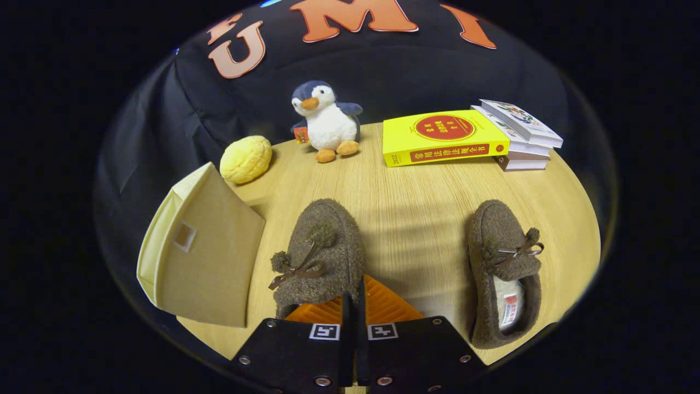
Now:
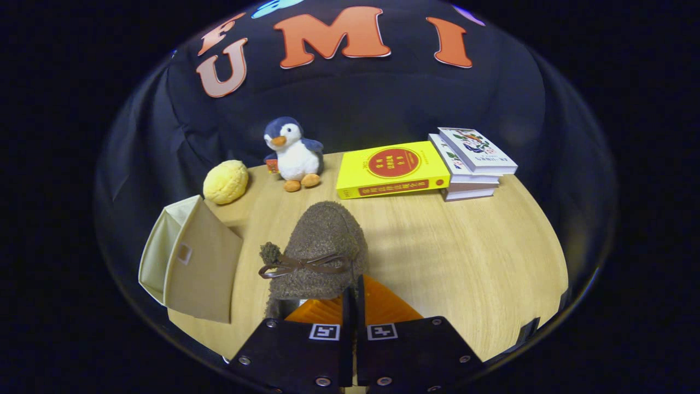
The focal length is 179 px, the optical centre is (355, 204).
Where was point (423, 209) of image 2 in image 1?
[485, 178]
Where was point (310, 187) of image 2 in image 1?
[348, 156]
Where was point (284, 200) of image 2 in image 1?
[316, 173]
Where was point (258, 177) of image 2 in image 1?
[283, 152]
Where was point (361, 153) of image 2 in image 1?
[405, 119]
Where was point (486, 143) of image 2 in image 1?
[530, 117]
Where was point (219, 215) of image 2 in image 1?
[238, 193]
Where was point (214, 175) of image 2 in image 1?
[232, 151]
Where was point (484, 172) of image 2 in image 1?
[538, 142]
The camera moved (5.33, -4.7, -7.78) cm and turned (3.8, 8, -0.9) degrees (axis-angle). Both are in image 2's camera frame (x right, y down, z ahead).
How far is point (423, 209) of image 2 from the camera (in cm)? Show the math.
Same point in image 1: (485, 178)
Lens distortion: too large to triangulate
Depth by eye ~ 38.9 cm
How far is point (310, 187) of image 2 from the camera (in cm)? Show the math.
Same point in image 1: (348, 156)
Lens distortion: too large to triangulate
Depth by eye ~ 49.1 cm
